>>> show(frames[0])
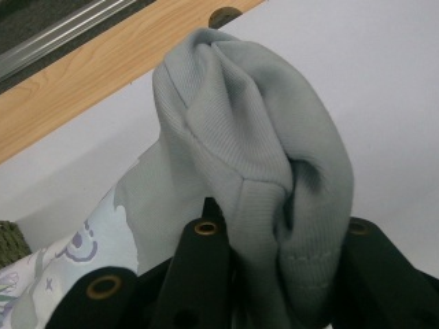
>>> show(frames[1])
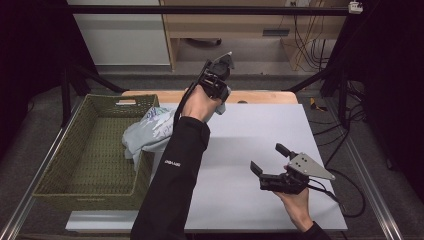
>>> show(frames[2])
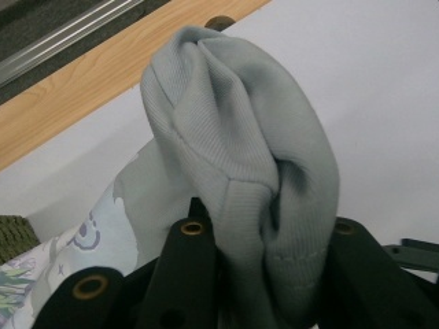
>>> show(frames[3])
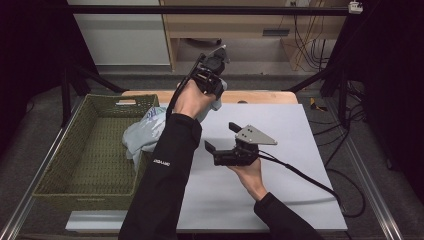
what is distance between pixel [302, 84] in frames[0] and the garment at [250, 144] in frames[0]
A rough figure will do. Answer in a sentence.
That's roughly 21 mm.
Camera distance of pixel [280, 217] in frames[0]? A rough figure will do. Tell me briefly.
74 mm.
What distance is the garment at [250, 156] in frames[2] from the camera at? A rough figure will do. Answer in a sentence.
It's about 74 mm away.
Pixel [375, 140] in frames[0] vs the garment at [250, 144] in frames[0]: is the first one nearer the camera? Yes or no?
no
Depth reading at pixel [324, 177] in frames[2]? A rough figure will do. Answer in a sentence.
It's about 69 mm away.
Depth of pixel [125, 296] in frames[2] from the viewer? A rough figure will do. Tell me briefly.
Close to 63 mm.
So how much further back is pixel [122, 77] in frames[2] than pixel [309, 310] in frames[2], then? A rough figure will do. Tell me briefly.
Around 333 mm deeper.
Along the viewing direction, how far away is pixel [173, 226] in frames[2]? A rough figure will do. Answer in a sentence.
Its depth is about 80 mm.
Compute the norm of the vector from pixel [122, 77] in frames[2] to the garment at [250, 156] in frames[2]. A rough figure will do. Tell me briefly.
Roughly 379 mm.
